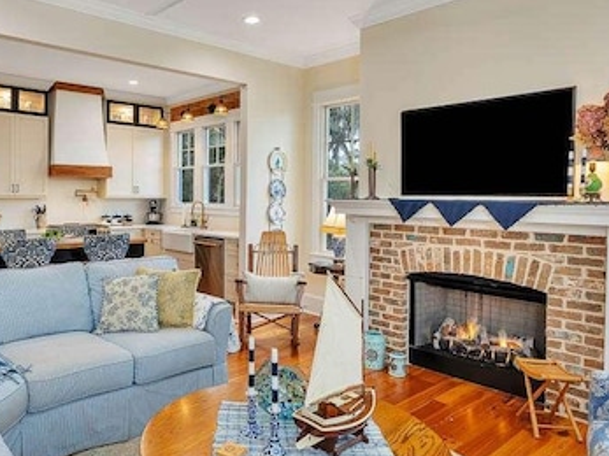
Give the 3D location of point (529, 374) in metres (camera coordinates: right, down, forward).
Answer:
(1.27, 0.85, 3.17)

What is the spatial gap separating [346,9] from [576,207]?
226 centimetres

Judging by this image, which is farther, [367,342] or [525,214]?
[367,342]

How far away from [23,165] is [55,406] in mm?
4629

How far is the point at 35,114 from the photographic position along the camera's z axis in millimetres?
6017

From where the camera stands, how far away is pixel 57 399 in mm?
2311

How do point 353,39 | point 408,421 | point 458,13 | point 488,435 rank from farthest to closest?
point 353,39 → point 458,13 → point 488,435 → point 408,421

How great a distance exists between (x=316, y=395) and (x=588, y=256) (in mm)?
2312

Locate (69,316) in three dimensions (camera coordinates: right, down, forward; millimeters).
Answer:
(-1475, 554, 2953)

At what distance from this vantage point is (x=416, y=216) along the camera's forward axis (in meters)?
3.90

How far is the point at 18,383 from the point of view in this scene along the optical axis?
2.19 meters

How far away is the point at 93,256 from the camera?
14.0 feet

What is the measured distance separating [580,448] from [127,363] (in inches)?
98.4

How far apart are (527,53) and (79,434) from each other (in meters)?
3.59

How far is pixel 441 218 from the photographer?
12.4ft

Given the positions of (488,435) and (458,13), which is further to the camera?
(458,13)

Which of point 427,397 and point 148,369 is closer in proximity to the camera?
point 148,369

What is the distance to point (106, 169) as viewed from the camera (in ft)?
21.1

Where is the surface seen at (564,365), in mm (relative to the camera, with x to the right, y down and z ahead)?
(1581, 856, 3447)

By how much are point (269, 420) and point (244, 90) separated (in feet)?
12.6

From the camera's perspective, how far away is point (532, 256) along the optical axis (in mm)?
3551

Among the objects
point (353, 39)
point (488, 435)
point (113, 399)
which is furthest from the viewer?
point (353, 39)

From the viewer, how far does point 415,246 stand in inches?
160
